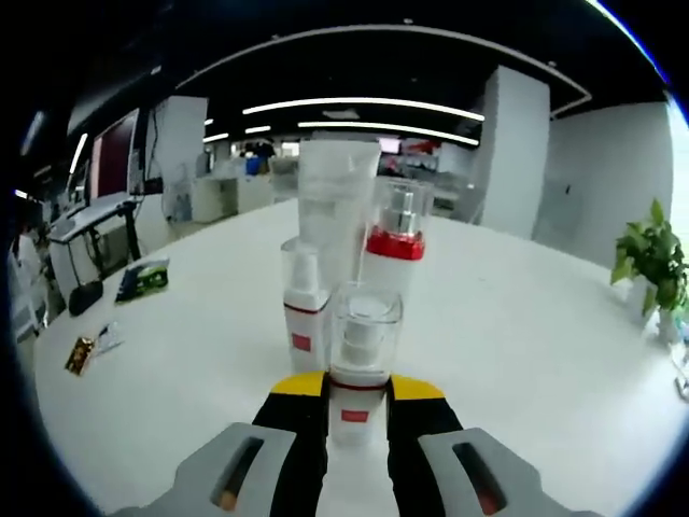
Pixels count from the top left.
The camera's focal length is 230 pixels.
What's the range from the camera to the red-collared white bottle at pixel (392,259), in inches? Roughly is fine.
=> 6 in.
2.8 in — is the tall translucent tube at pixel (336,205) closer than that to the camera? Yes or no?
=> No.
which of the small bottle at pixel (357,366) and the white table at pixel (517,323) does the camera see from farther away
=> The white table.
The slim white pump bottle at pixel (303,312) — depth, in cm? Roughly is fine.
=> 14 cm.
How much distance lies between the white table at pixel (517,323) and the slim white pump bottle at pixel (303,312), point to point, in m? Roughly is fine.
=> 0.31 m.
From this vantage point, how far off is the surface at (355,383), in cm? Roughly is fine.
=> 9 cm.
